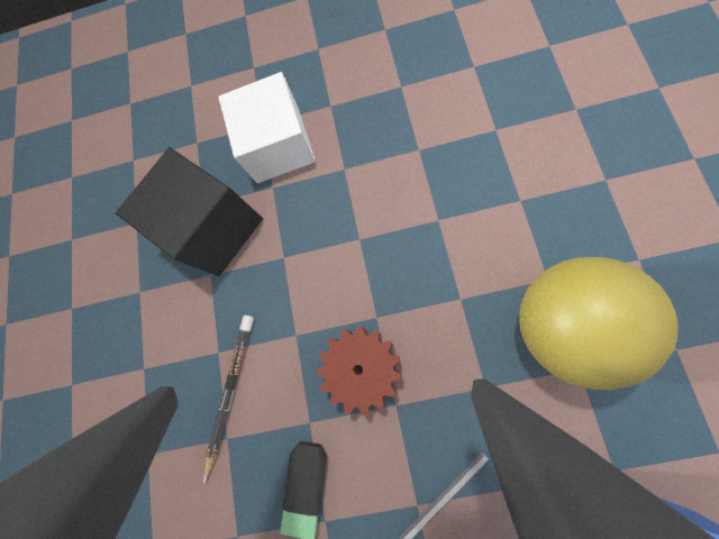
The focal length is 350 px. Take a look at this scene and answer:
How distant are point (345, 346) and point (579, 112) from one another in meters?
0.224

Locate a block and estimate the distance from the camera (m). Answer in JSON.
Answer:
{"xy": [266, 128], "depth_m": 0.228}

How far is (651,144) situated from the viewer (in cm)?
23.0

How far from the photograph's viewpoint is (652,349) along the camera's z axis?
5.84 inches

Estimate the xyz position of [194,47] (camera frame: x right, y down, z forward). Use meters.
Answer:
(-0.141, -0.190, 0.300)

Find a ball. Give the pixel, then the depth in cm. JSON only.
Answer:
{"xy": [598, 322], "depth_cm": 15.2}

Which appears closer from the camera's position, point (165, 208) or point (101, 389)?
point (165, 208)

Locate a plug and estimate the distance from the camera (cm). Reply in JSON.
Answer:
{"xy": [303, 490], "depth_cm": 20.1}

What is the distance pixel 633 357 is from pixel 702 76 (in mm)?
220

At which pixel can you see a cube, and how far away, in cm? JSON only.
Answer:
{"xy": [190, 213], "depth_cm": 20.5}

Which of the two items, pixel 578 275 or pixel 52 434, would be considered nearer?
pixel 578 275

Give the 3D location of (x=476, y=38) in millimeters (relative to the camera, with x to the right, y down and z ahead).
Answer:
(89, -175, 265)

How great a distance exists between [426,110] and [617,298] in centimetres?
17.8

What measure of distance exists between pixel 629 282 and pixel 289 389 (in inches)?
7.62

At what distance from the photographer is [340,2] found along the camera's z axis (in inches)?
11.41

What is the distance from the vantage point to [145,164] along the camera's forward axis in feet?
0.920

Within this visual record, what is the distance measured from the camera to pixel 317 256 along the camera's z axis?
0.244 meters

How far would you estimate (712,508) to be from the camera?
0.184 m

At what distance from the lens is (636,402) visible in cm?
19.9

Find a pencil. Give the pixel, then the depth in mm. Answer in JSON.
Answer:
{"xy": [227, 393], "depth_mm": 225}

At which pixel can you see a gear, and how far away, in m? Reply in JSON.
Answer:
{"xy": [352, 382], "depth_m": 0.203}

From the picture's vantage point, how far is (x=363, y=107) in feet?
0.870
